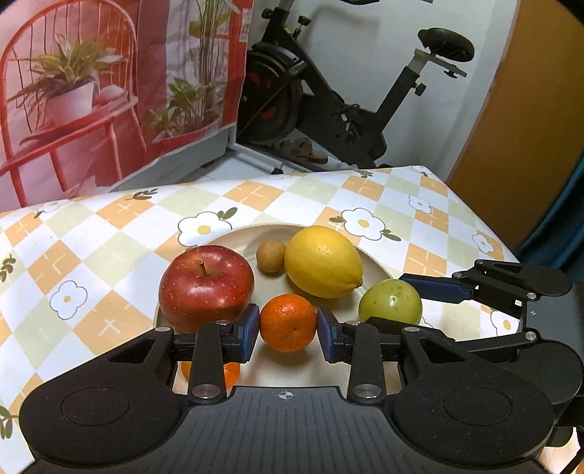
Input: Roughly how far is the tangerine at x=288, y=323 from the green fruit at x=390, y=301 in the actual scene (cm)? Tell me briefly.
Output: Around 7.3 cm.
Input: whats closer to the camera the small brown fruit at x=271, y=256 or the red apple at x=206, y=288
Tell me briefly.
Output: the red apple
Input: Range to the cream plate at x=234, y=237 (cm)? Tell me briefly.
Output: 23.3 cm or so.
Input: I need the width of the yellow lemon at x=323, y=260. Answer in cm. Answer in a sentence.
Output: My estimate is 6.2 cm.
